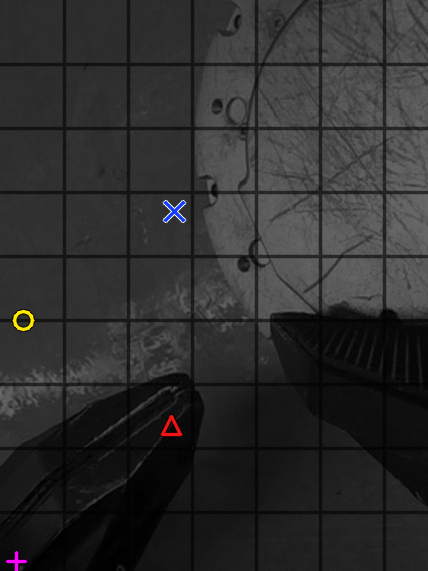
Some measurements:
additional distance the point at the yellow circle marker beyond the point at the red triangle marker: 11 cm
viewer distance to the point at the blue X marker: 18 cm
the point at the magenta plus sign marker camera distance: 12 cm
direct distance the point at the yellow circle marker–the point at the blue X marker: 8 cm
